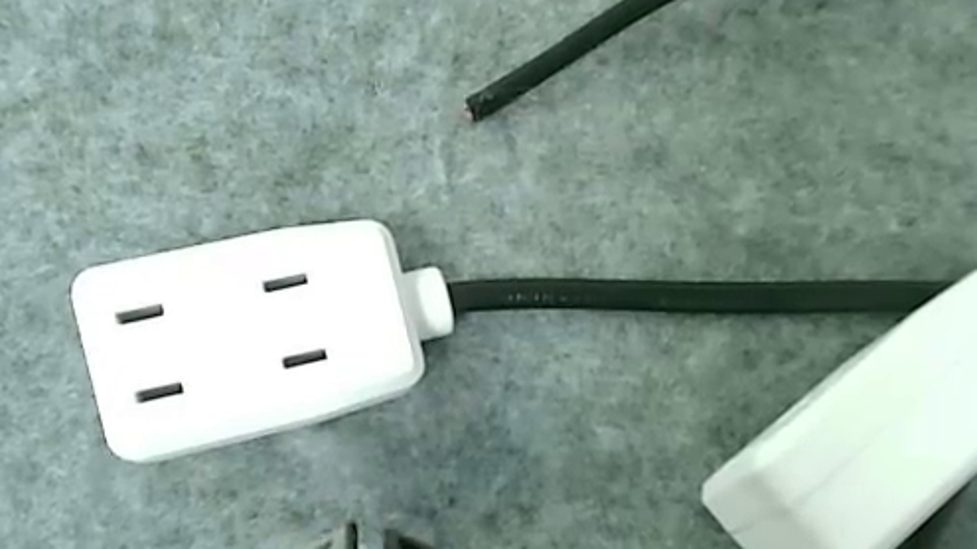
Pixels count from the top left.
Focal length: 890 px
I need the width of the plug near column 261, row 332. Answer in mm. Leave out the unit.
=> 30
